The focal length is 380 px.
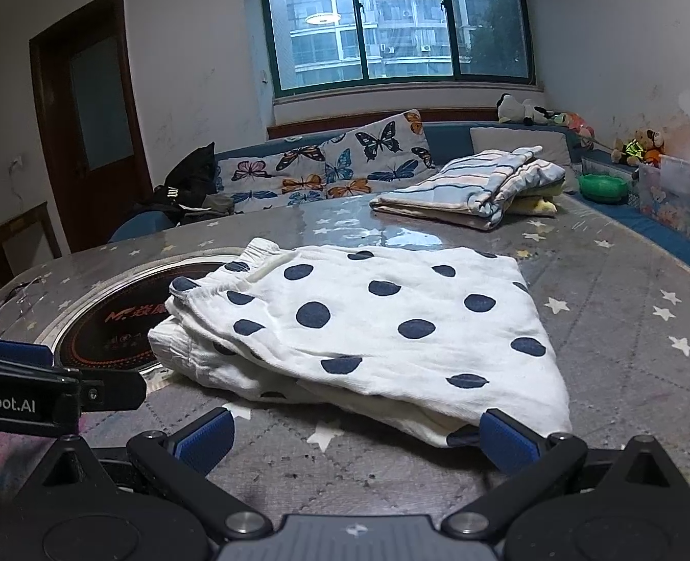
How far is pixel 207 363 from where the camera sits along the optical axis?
218mm

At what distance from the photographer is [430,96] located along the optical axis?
2.463m

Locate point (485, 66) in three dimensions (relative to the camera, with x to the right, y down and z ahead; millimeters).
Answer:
(1075, -1705, 2496)

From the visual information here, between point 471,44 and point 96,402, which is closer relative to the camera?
point 96,402

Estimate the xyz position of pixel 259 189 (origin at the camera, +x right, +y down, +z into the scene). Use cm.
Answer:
(-44.2, -47.6, 190.0)

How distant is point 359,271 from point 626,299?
0.229 metres

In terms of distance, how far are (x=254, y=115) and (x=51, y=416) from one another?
2263 millimetres

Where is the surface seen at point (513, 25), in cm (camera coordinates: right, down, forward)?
(130.2, -208.8, 231.7)

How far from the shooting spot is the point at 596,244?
0.367 m

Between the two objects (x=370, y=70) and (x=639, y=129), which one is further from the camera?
(x=370, y=70)

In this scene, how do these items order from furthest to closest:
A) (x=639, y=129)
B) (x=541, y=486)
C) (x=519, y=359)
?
(x=639, y=129) → (x=519, y=359) → (x=541, y=486)

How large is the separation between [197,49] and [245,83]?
386 millimetres

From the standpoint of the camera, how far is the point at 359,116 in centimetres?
234.6

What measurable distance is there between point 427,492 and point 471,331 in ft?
0.296

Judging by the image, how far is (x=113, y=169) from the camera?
2272 mm

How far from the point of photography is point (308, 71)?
255.2cm

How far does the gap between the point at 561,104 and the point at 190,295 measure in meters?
2.911

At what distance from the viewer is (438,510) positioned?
136 millimetres

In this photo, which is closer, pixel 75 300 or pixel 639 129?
pixel 75 300

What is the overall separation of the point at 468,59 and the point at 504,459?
310.9 cm

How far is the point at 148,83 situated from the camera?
6.134ft

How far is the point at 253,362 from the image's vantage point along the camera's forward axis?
201 millimetres

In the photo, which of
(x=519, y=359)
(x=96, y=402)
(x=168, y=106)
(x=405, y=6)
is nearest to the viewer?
(x=96, y=402)
